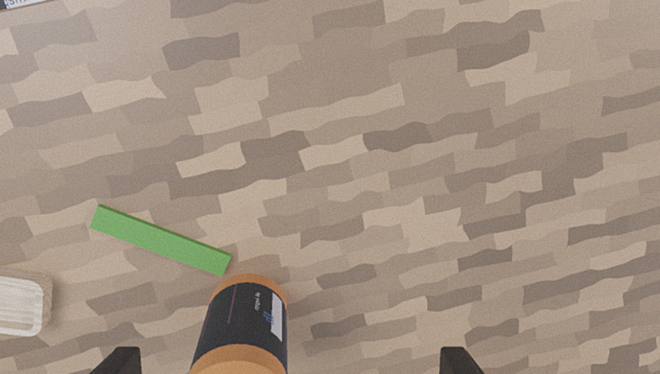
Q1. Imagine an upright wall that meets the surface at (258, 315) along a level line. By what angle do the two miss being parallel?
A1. 0 degrees

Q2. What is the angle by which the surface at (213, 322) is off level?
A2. 90 degrees

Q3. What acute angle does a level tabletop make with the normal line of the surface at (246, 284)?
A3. 0 degrees

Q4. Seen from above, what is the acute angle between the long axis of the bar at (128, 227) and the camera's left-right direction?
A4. 26 degrees

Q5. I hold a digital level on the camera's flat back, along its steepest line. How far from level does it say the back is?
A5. 18 degrees

